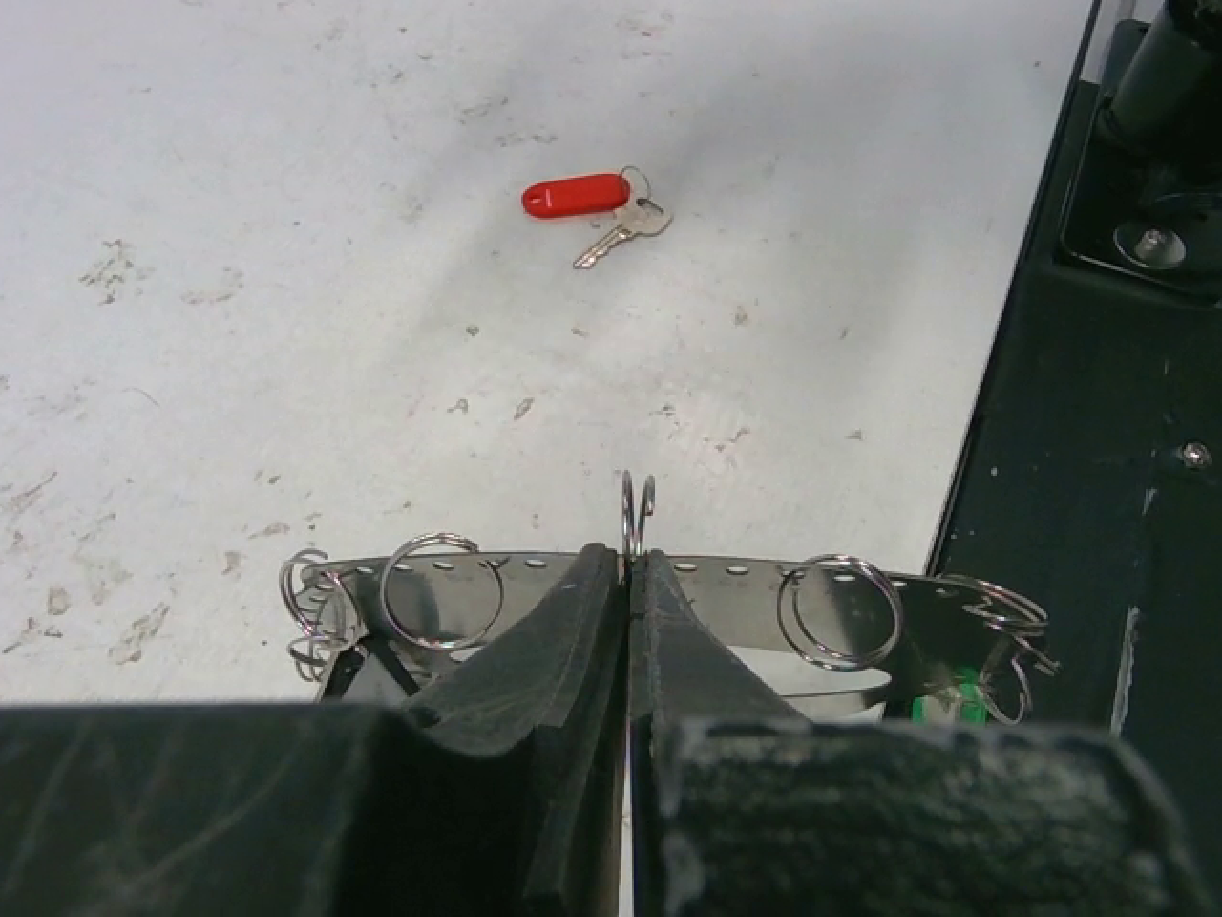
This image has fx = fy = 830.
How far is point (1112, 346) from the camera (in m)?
0.33
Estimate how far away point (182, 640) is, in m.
0.26
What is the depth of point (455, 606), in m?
0.16
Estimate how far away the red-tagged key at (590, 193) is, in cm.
37.2
